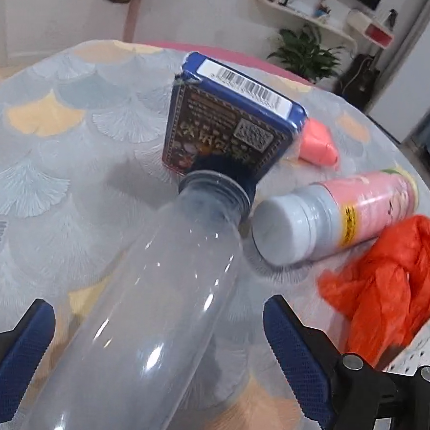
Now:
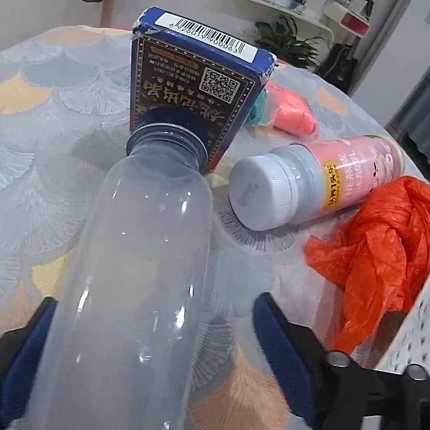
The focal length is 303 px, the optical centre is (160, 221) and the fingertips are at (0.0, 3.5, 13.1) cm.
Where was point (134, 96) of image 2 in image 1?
[170, 133]
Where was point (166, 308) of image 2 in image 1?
[185, 332]
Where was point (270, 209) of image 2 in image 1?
[290, 247]
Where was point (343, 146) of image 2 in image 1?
[361, 185]
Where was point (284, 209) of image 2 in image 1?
[303, 247]
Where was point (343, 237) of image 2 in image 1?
[354, 272]
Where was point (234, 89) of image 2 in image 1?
[266, 140]
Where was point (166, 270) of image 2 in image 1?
[191, 302]
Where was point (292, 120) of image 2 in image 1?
[316, 152]
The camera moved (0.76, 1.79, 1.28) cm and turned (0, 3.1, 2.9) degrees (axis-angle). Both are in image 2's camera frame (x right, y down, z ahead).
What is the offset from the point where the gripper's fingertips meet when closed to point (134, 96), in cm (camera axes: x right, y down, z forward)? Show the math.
In image 1: (170, 133)
Lens distortion: too large to triangulate
Depth ≈ 14.3 cm
Right of the camera ≈ -1.3 cm
Down from the camera ≈ -6.3 cm
Offset = (right, down, depth) - fingertips = (-1.3, -6.3, 14.3) - (0.0, 3.5, 13.1) = (-1.3, -9.8, 1.2) cm
If I closed now, would that point be between the fingertips? no
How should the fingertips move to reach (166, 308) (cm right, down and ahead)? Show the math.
In image 1: (185, 332)
Lens distortion: too large to triangulate
Depth ≈ 11.3 cm
Right of the camera = (x - centre x) × depth / focal length = (166 - 160) × 11.3 / 303 = 0.2 cm
Down from the camera = (y - centre y) × depth / focal length = (308 - 221) × 11.3 / 303 = 3.2 cm
Offset = (right, down, depth) - fingertips = (0.2, 3.2, 11.3) - (0.0, 3.5, 13.1) = (0.2, -0.3, -1.8) cm
If I closed now, would that point be between the fingertips? yes
